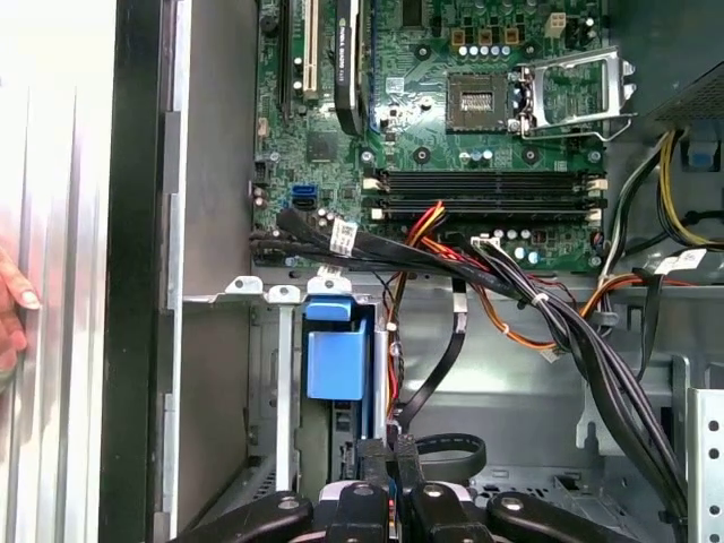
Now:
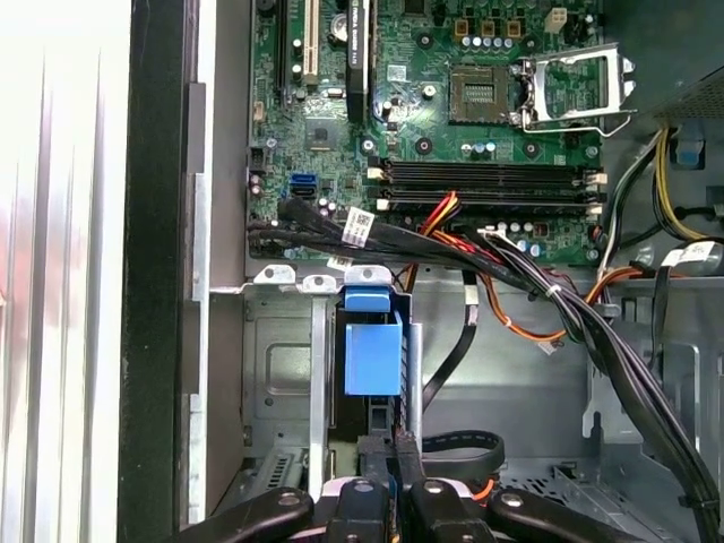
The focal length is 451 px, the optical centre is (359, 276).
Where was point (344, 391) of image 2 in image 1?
[307, 396]
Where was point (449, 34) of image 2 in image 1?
[447, 44]
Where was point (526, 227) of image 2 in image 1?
[523, 235]
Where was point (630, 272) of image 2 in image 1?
[631, 279]
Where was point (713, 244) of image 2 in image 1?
[704, 252]
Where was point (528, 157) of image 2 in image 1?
[528, 164]
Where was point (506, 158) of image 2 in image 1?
[504, 166]
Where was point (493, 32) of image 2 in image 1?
[491, 40]
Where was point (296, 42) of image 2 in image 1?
[297, 60]
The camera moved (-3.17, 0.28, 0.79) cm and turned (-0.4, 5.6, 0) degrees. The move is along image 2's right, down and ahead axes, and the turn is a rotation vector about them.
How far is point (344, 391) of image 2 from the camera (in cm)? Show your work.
Same point in image 1: (307, 396)
Lens distortion: small
With the camera's turn undone = (307, 396) rotated by (0.4, -5.6, 0) degrees = (262, 395)
Parallax in x = 262 - 344 = -82 px
Pixels from centre = 262 - 359 = -97 px
Depth = (focal length * move right - pixels from centre * move ahead) / parallax = (451 * (-3.17) - (-97) * 0.79) / (-82) = (-1429.67 - (-76.63)) / (-82) = -1353.04 / (-82) = 16.5 cm
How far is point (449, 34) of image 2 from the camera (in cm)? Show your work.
Same point in image 1: (447, 44)
Lens distortion: small
With the camera's turn undone = (447, 44) rotated by (0.4, -5.6, 0) degrees = (402, 43)
Parallax in x = 402 - 449 = -47 px
Pixels from centre = 402 - 359 = 43 px
Depth = (focal length * move right - pixels from centre * move ahead) / parallax = (451 * (-3.17) - 43 * 0.79) / (-47) = (-1429.67 - 33.97) / (-47) = -1463.64 / (-47) = 31.1 cm
